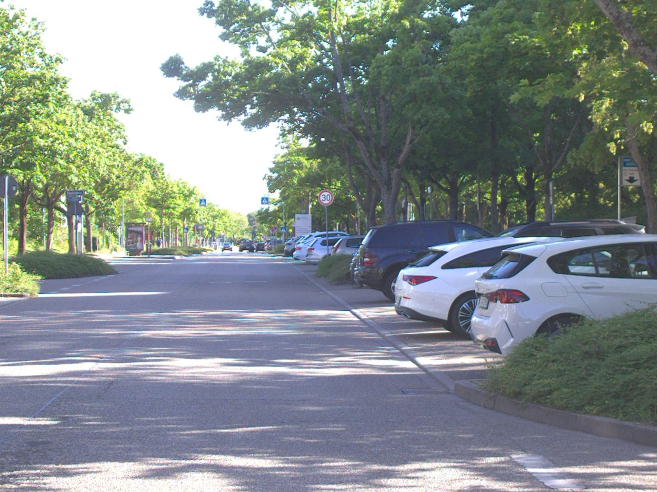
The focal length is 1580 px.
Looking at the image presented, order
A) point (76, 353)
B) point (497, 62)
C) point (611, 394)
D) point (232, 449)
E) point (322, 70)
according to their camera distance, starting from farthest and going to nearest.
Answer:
point (322, 70) > point (497, 62) > point (76, 353) > point (611, 394) > point (232, 449)

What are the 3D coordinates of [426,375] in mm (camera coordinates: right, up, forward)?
(1109, -1470, 17961)

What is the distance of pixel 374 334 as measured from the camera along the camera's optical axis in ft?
82.2

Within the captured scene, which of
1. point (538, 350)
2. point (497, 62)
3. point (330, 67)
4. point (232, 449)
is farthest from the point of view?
point (330, 67)

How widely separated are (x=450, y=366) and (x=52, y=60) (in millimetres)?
44751

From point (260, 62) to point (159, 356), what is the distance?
3305cm

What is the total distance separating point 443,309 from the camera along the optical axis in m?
22.4

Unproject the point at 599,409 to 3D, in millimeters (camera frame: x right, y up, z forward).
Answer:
(2178, -1310, 12739)

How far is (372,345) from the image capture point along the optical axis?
2278 cm

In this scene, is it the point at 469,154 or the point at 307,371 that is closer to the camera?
the point at 307,371

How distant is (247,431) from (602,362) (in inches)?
125

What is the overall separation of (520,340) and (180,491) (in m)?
7.27

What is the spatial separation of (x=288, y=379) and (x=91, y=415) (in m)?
4.16

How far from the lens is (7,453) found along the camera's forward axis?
36.1 ft

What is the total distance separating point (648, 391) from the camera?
1256 cm

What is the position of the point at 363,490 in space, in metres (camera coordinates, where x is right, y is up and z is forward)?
(0.21, -1.48, 9.60)

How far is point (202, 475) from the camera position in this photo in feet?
33.4

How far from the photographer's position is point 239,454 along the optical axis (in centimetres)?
1116

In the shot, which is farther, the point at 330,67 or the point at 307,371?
the point at 330,67

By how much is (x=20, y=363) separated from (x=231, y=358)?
105 inches

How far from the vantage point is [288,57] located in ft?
156

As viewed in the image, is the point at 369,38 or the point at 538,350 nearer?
the point at 538,350

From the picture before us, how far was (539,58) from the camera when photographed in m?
35.5
